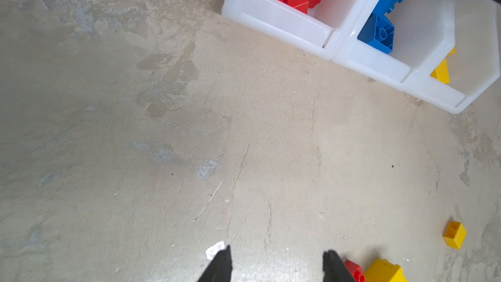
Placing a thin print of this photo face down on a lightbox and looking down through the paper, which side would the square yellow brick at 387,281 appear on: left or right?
Left.
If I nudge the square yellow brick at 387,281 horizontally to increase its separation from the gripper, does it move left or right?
Right.
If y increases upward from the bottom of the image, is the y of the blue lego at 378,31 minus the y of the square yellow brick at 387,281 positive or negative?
Positive.
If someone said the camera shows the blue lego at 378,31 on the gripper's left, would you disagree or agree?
Disagree.
